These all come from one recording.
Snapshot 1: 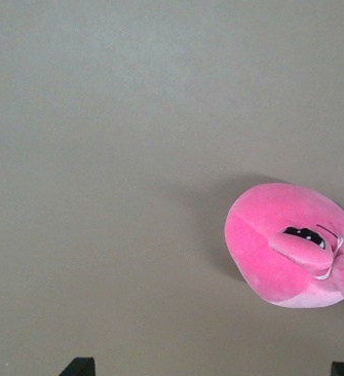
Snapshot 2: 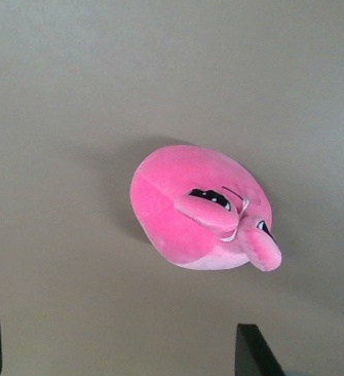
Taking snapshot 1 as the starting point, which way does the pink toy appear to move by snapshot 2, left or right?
left
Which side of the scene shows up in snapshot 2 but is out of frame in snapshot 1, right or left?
right
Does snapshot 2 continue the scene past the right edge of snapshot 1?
yes
